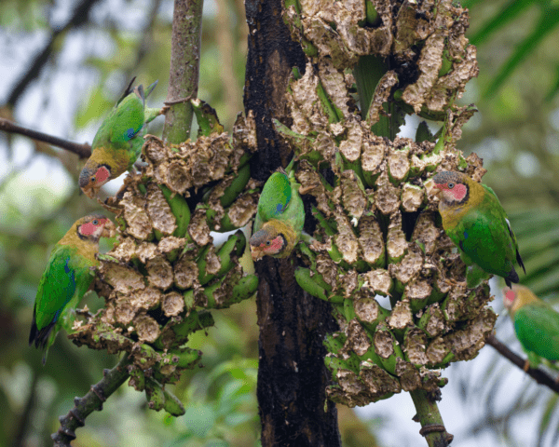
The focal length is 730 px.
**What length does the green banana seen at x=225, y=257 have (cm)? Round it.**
Around 8 centimetres, longest side.

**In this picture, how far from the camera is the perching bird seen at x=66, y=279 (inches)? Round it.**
It's 41 inches away.

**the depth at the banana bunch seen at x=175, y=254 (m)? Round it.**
Close to 0.89 metres.

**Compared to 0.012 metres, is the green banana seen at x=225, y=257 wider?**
yes

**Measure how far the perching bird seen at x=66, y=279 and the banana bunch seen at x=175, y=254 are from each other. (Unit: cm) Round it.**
I'd say 24 centimetres.

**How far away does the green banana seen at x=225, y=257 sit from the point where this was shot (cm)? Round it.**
Looks like 91 centimetres.

